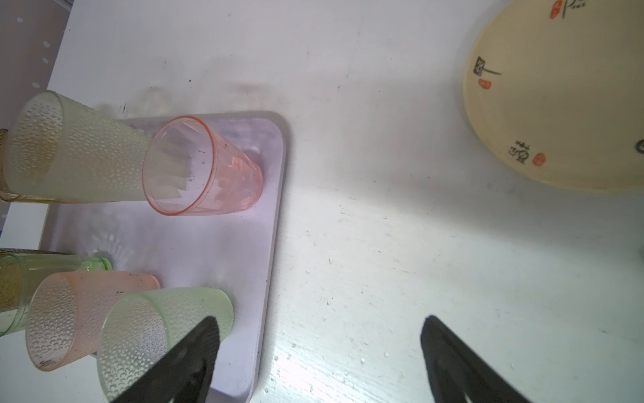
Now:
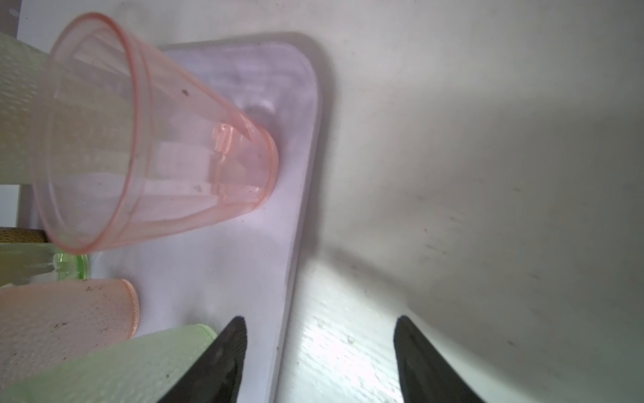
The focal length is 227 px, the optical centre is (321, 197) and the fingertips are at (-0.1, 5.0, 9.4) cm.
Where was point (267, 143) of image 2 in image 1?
[257, 169]
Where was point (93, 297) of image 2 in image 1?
[134, 279]
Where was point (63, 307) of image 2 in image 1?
[118, 283]
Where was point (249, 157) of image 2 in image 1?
[249, 175]
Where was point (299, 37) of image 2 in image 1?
[272, 114]
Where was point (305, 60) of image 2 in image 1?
[275, 126]
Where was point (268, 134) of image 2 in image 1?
[256, 165]
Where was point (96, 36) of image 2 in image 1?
[183, 123]
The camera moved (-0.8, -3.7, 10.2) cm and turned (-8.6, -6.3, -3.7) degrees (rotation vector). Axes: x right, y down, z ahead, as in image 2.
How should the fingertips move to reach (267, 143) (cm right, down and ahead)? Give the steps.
Match in image 1: (257, 169)
Lens distortion: small, but non-square pixels can throw off triangulation
Depth by eye ≈ 12.3 cm
Right of the camera ≈ -2.9 cm
Down from the camera ≈ -2.7 cm
From the fingertips = (right, down, depth) − fingertips = (-2.9, -2.7, 12.3) − (-0.1, 5.0, 9.4) = (-2.8, -7.7, 2.9) cm
Between the fingers? no
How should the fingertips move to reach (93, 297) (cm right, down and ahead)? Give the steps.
Match in image 1: (134, 279)
Lens distortion: small
Corrected for the turn = (134, 279) rotated by (8.6, 6.3, 3.7) degrees = (175, 228)
Shift in x = 175 − 93 = 82 px
Pixels from centre = 175 − 321 = -146 px
Depth = (focal length × move right − pixels from centre × move ahead) / shift = (227 × (-0.8) − (-146) × 10.2) / 82 = (-181.6 − (-1489.2)) / 82 = 1307.6 / 82 = 15.9 cm
Right of the camera ≈ -16.1 cm
Down from the camera ≈ 6.6 cm
From the fingertips = (right, down, depth) − fingertips = (-16.1, 6.6, 15.9) − (-0.1, 5.0, 9.4) = (-16.0, 1.6, 6.5) cm
Between the fingers? no
